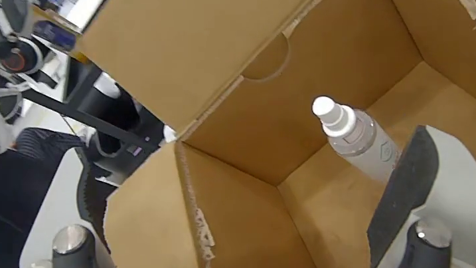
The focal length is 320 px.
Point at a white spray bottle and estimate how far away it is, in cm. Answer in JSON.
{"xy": [353, 137], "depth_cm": 24.2}
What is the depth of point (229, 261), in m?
0.230
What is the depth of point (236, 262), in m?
0.234
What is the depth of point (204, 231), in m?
0.236
